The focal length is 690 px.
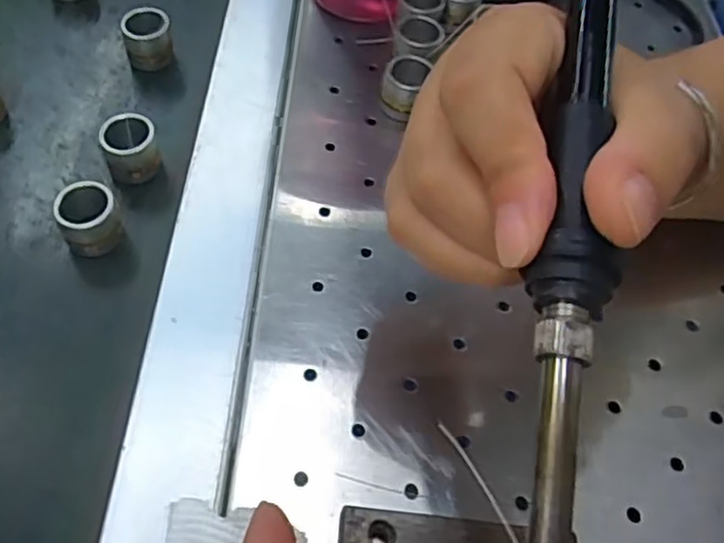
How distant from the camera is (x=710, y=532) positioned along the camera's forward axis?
269mm

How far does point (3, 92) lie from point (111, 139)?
0.086 m

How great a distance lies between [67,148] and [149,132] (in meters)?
0.052

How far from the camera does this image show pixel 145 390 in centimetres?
26.0

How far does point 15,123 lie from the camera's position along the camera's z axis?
0.328 metres

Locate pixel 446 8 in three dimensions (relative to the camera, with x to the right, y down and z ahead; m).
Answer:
(0.044, -0.142, 0.368)

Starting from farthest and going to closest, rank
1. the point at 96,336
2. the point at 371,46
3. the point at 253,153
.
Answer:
the point at 371,46 → the point at 253,153 → the point at 96,336

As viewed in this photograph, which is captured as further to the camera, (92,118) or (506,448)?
(92,118)

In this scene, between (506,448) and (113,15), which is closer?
(506,448)

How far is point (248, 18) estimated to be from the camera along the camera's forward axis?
37.0 centimetres

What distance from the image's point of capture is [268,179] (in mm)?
317

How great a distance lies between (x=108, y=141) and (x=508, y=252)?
0.670 ft

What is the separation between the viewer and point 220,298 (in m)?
0.284

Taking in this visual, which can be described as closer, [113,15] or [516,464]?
[516,464]

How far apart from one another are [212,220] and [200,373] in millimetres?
71

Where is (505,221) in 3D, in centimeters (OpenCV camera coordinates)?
(3.3, -1.2, 16.6)

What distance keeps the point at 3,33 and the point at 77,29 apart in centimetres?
4.1

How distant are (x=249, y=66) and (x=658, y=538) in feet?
0.897

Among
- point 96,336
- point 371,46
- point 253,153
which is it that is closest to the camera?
point 96,336

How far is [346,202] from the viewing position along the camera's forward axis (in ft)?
1.039

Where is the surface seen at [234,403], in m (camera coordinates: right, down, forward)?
(-0.049, 0.049, 0.263)

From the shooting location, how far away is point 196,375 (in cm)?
26.5

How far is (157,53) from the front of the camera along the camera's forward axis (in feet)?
1.131
